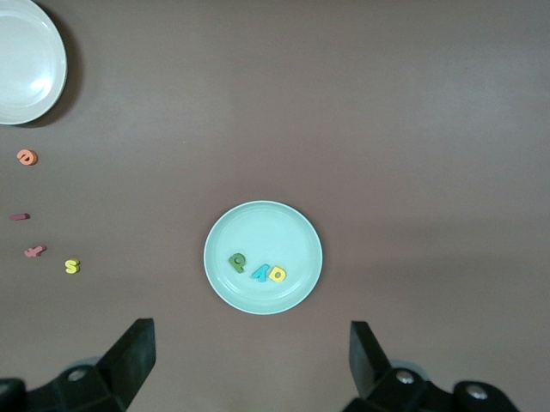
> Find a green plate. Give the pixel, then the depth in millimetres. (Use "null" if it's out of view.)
(297, 231), 566 millimeters
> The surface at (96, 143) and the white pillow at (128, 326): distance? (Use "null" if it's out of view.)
null
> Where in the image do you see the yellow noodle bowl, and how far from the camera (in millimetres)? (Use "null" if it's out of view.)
null
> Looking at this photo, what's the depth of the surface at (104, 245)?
582 millimeters
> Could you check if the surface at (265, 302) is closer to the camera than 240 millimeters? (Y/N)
N
